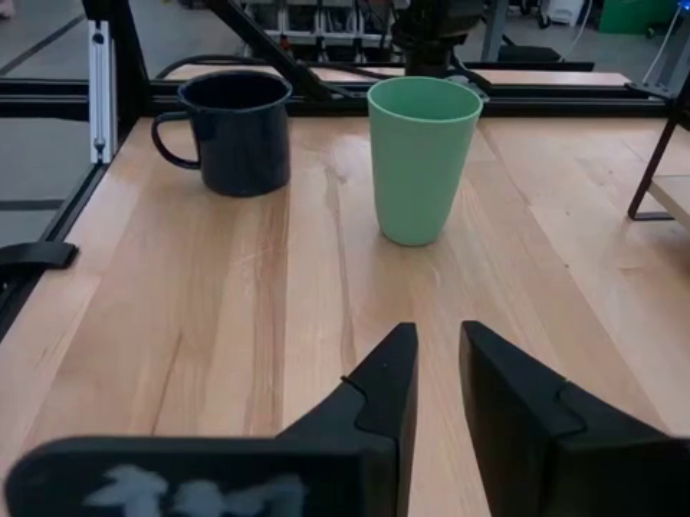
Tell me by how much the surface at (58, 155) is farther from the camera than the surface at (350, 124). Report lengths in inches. How much farther the surface at (58, 155) is than the surface at (350, 124) from the camera: 63.3 in.
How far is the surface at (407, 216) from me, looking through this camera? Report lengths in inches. Measured from the camera, the surface at (407, 216) is 14.8 in away.
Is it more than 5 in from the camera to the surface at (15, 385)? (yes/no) yes
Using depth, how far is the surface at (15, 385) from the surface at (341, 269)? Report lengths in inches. Between the surface at (15, 385) and the surface at (341, 269), the distance is 8.8 in.
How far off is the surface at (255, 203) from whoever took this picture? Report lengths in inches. From the viewpoint of this photo, the surface at (255, 203) is 17.7 in away.
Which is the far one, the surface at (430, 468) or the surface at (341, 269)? Measured from the camera, the farther of the surface at (430, 468) and the surface at (341, 269) is the surface at (341, 269).
